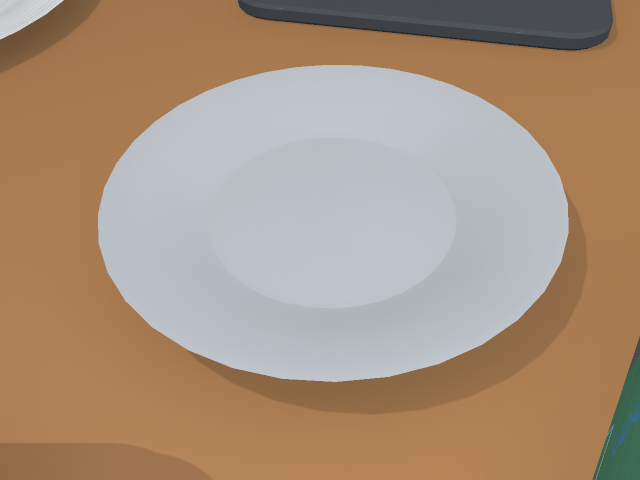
- the plate seen at <333, 223> camera depth: 0.240 meters
- camera depth of the spot at <272, 253>: 0.230 meters
- farther object (the spot at <361, 292> | the spot at <563, 475>): the spot at <361, 292>
- distance camera to the spot at <486, 82>: 0.315 meters
- the spot at <623, 409> depth estimate: 0.169 meters
- the spot at <352, 177> camera distance: 0.259 meters
